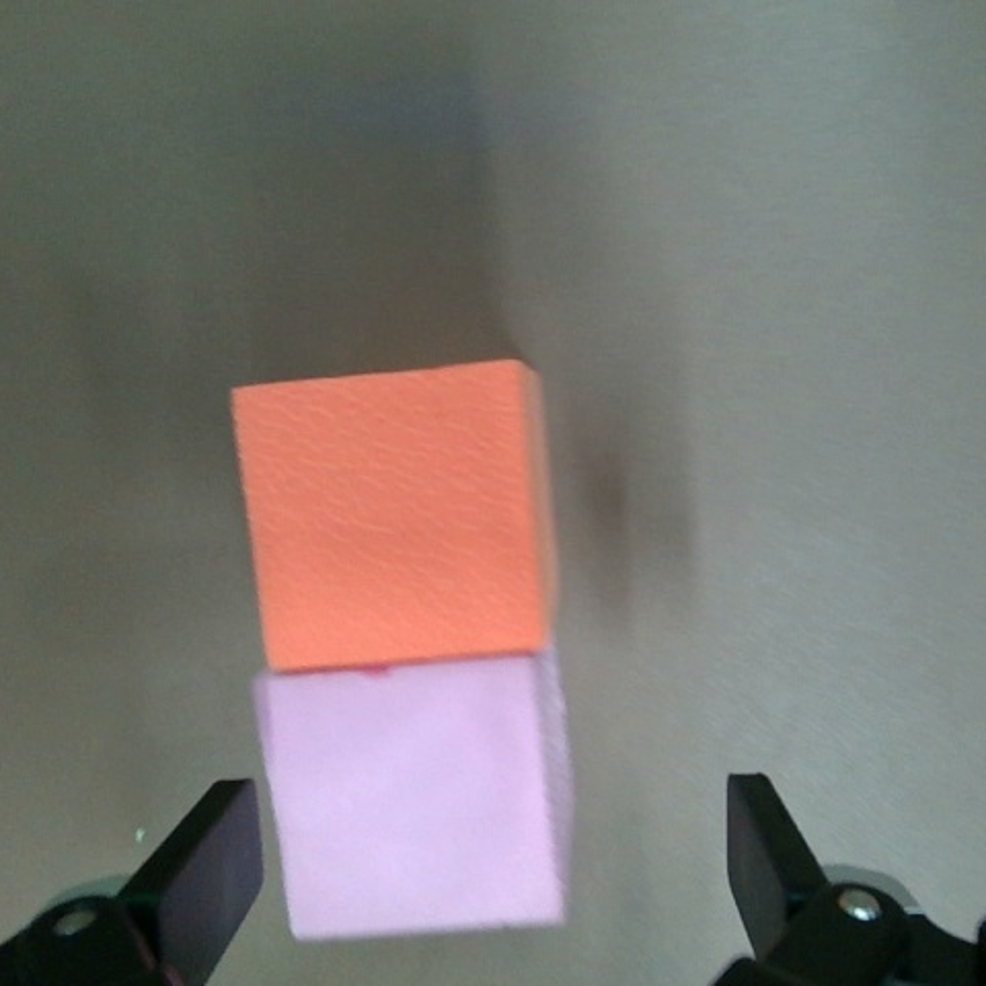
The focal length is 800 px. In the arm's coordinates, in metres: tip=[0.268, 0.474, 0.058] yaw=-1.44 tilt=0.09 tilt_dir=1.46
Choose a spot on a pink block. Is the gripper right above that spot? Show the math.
Pink block: at (411, 791)
Where the gripper would land: (497, 778)
Offset right in the picture ≈ -0.019 m
Offset up in the picture ≈ -0.004 m
Picture right, in the arm's axes = (cos(yaw), sin(yaw)) = (cos(-1.44), sin(-1.44)) = (0.130, -0.991)
Picture up, in the arm's axes = (-sin(yaw), cos(yaw)) = (0.991, 0.130)
Move = offset right × picture right + offset up × picture up = -0.019 × (0.130, -0.991) + (-0.004) × (0.991, 0.130) = (-0.006, 0.018) m
Goal = tip + move = (0.268, 0.474) + (-0.006, 0.018) = (0.262, 0.492) m
Length of the move = √((-0.006)² + 0.018²) = 0.019 m
Lined up (within 0.02 m)? 0.019 < 0.02, so yes
